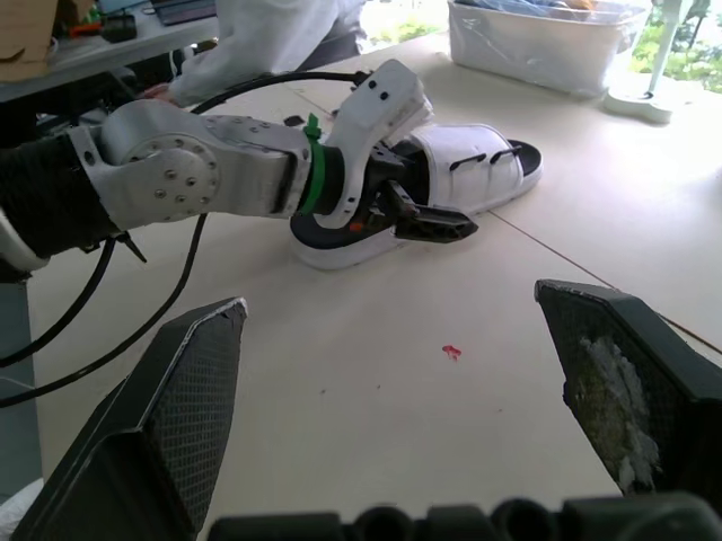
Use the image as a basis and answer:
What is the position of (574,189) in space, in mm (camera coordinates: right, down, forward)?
(198, -77, 412)

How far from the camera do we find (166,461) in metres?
0.063

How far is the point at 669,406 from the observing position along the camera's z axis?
0.201 feet

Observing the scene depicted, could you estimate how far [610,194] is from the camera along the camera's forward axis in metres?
0.402

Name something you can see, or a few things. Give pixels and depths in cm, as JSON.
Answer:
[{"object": "person", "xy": [288, 35], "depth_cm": 81.7}, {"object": "white sandal", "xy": [478, 160], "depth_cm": 37.4}]

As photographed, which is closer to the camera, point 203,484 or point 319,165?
point 203,484

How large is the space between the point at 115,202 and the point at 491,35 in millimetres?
549

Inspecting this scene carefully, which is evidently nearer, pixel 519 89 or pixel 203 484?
pixel 203 484

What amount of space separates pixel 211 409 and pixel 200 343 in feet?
0.041

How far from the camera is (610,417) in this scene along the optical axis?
0.242ft

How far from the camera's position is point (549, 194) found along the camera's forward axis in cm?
40.8

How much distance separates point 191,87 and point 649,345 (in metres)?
0.936

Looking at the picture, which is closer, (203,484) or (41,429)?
(203,484)

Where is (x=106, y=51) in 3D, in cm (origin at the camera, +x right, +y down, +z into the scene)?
(-58.8, -50.3, 98.9)

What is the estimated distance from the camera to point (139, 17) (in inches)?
44.02

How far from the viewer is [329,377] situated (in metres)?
0.285

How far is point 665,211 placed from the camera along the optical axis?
1.245 ft

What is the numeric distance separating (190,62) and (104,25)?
379 millimetres
